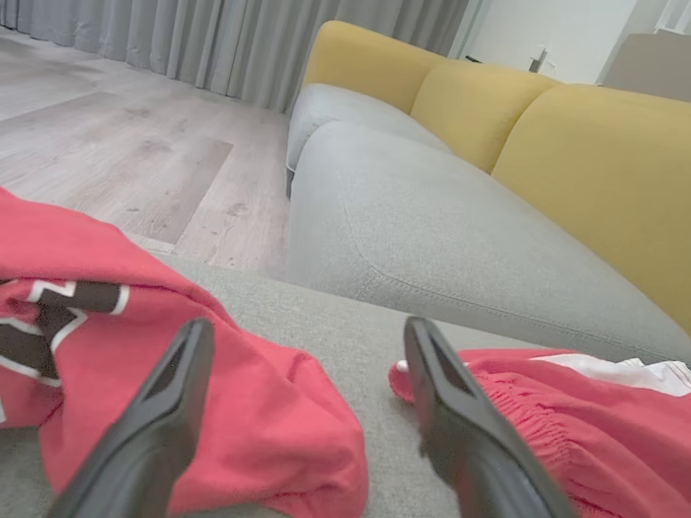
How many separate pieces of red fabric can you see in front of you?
Two
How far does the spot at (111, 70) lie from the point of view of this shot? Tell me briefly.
Approximately 2.89 m.
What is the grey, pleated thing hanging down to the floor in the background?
It is a curtain.
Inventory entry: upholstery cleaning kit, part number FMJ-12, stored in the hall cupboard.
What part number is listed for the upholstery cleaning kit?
FMJ-12
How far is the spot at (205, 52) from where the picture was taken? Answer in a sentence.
I'd say 3.28 m.
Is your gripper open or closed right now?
It is open.
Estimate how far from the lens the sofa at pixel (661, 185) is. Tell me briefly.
Roughly 0.95 m.
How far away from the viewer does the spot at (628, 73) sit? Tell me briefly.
Maybe 1.64 m.
